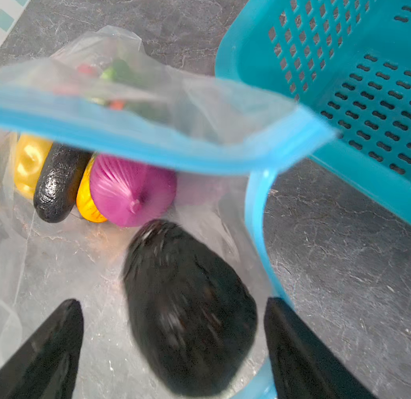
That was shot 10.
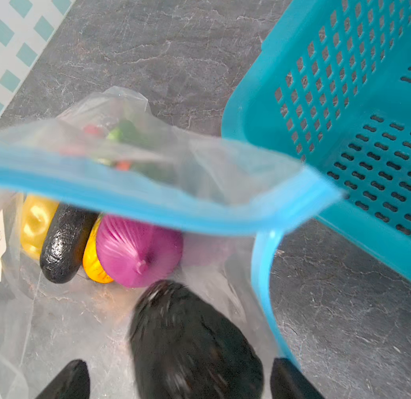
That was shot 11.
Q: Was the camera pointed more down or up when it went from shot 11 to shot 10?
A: down
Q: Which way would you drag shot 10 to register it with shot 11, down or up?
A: down
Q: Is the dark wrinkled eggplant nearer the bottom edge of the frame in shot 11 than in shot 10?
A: yes
